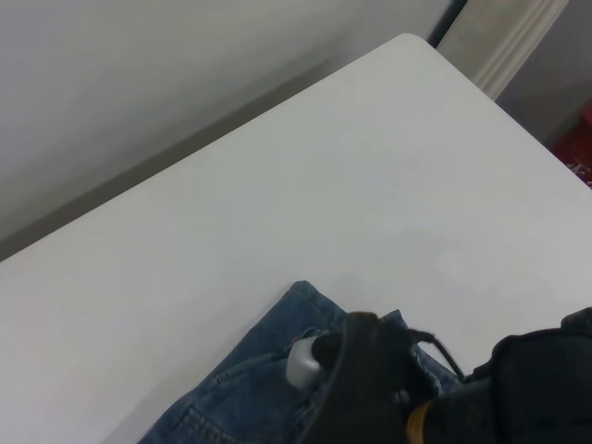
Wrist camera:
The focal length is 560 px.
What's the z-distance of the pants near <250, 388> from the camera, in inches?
18 in.

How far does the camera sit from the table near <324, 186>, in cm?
61 cm.

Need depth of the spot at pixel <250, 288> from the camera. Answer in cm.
52 cm.

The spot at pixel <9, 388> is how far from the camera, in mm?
424 mm.

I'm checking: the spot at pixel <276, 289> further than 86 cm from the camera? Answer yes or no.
No.

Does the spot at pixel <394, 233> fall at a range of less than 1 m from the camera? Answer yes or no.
Yes.

